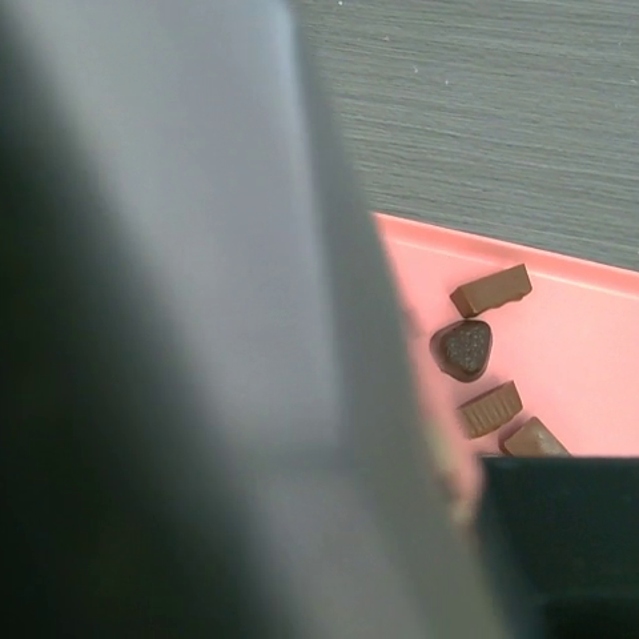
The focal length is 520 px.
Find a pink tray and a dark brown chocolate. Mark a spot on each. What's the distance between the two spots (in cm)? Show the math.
Pink tray: pixel (597, 346), depth ~ 26.4 cm
Dark brown chocolate: pixel (486, 293), depth ~ 26.6 cm
Offset across the image ~ 6.3 cm
Depth offset = 26.6 - 26.4 = 0.2 cm
Total distance = sqrt(offset across the image**2 + depth offset**2) = sqrt(6.3**2 + 0.2**2) = 6.3 cm
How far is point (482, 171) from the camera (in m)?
0.30
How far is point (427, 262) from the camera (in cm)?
28.6
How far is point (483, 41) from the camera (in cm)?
32.7
